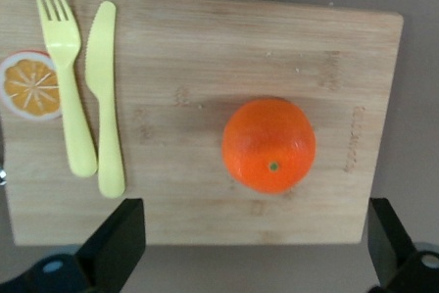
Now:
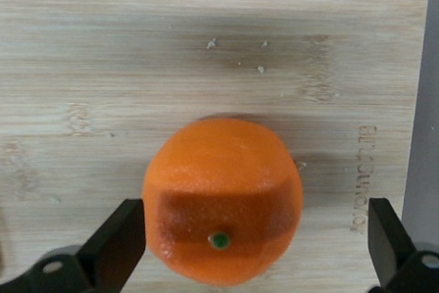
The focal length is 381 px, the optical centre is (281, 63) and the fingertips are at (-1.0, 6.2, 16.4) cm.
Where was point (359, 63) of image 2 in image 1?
[356, 68]
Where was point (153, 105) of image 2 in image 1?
[229, 89]
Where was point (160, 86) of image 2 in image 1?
[234, 78]
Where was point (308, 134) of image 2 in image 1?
[322, 110]
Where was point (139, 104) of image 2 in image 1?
[220, 88]
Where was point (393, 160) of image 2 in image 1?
[373, 128]
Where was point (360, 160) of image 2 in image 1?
[353, 127]
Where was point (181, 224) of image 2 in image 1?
[252, 157]
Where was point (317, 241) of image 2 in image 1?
[322, 177]
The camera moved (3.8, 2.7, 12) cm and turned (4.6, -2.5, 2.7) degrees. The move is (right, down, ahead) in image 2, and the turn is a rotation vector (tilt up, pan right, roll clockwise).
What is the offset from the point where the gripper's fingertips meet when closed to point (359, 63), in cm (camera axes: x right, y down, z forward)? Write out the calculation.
In image 1: (356, 68)
Lens distortion: small
Without the rotation = (356, 68) rotated by (-4.6, 2.5, -2.7) degrees = (375, 95)
Shift in y = 95 − 63 = 32 px
Pixels from centre = 95 − 63 = 32 px
Depth = (focal length × move down − pixels from centre × move ahead) / shift = (381 × 2.7 − 32 × 12) / 32 = (1028.7 − 384) / 32 = 644.7 / 32 = 20.1 cm
Right of the camera = (x − centre x) × depth / focal length = (359 − 281) × 20.1 / 381 = 4.1 cm
Down from the camera = (y − centre y) × depth / focal length = (63 − 63) × 20.1 / 381 = 0.0 cm
From the fingertips = (right, down, depth) − fingertips = (4.1, 0.0, 20.1) − (-1.0, 6.2, 16.4) = (5.1, -6.2, 3.7) cm
Between the fingers? no
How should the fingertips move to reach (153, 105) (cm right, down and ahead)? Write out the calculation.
In image 1: (229, 89)
Lens distortion: small
Without the rotation = (229, 89) rotated by (-4.6, 2.5, -2.7) degrees = (247, 122)
Shift in x = 247 − 153 = 94 px
Pixels from centre = 247 − 281 = -34 px
Depth = (focal length × move right − pixels from centre × move ahead) / shift = (381 × 3.8 − (-34) × 12) / 94 = (1447.8 − (-408)) / 94 = 1855.8 / 94 = 19.7 cm
Right of the camera = (x − centre x) × depth / focal length = (153 − 281) × 19.7 / 381 = -6.6 cm
Down from the camera = (y − centre y) × depth / focal length = (105 − 63) × 19.7 / 381 = 2.2 cm
From the fingertips = (right, down, depth) − fingertips = (-6.6, 2.2, 19.7) − (-1.0, 6.2, 16.4) = (-5.6, -4.0, 3.3) cm
Between the fingers? no
